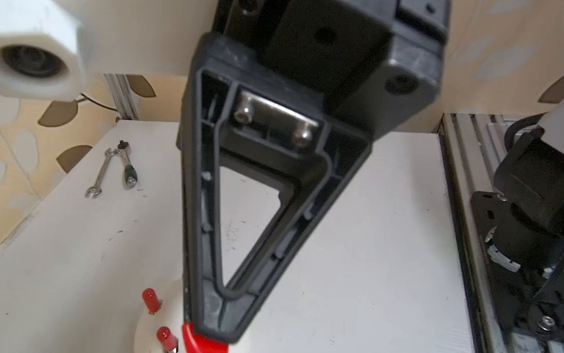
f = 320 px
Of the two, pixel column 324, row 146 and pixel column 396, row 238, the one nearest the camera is pixel column 324, row 146.
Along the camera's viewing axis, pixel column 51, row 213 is 51.7 cm out.
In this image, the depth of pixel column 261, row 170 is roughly 13.4 cm.
